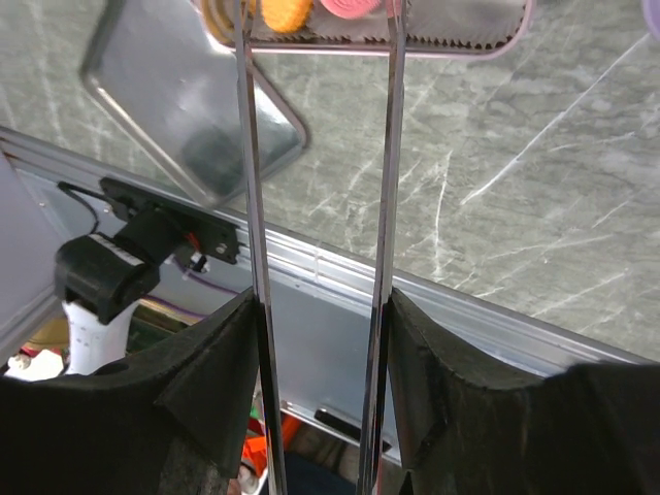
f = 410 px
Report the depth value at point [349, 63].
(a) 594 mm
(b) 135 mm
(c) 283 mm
(c) 283 mm

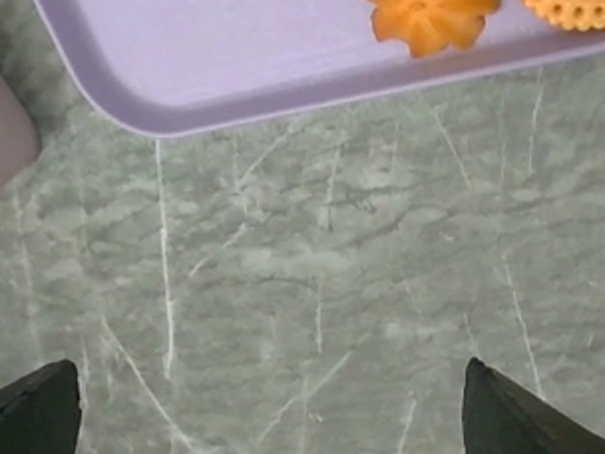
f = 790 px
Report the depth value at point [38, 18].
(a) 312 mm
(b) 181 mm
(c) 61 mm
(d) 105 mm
(a) 312 mm

